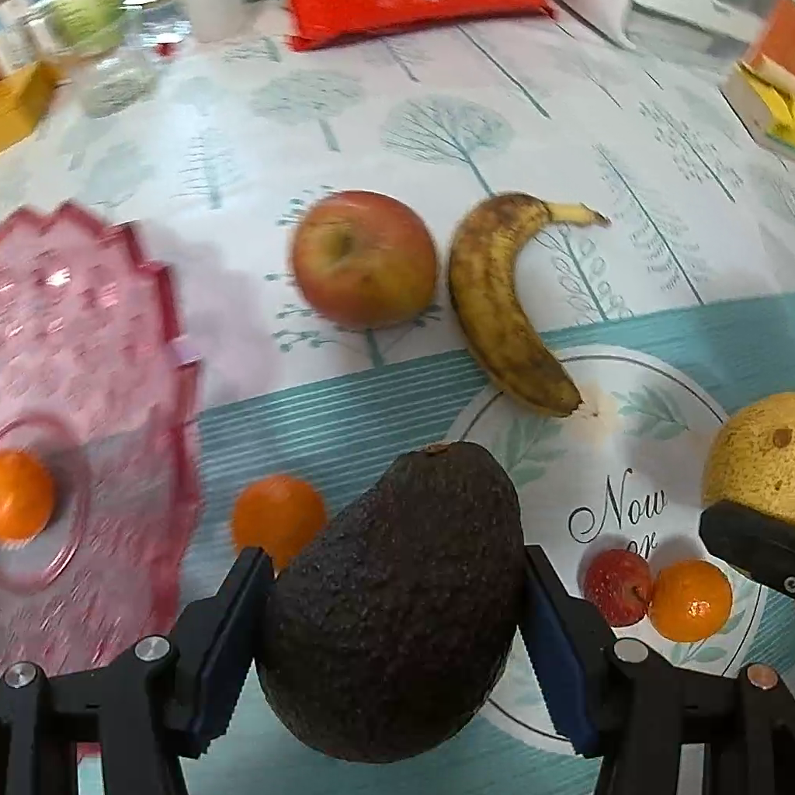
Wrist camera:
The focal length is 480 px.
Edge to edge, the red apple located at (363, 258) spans 0.065 m.
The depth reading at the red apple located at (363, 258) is 0.188 m.
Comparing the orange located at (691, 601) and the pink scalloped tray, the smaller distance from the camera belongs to the orange.
